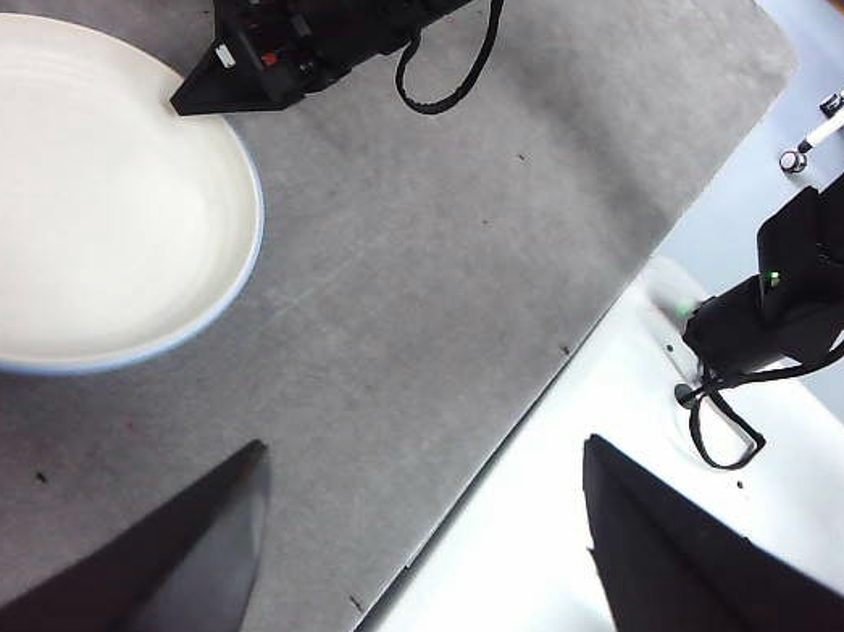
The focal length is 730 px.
[request] How far is the white plate located at (44,202) beyond where the jaws currently end, along the gripper axis?
A) 124 mm
B) 240 mm
[reply] B
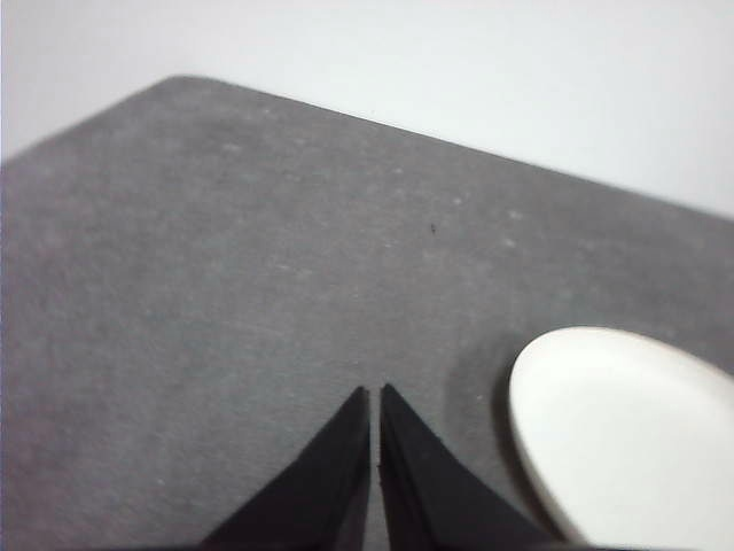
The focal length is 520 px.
[request] How far is the white plate located at (632,429) beyond where the jaws currently end, along the gripper axis?
A) 255 mm
B) 159 mm
[reply] B
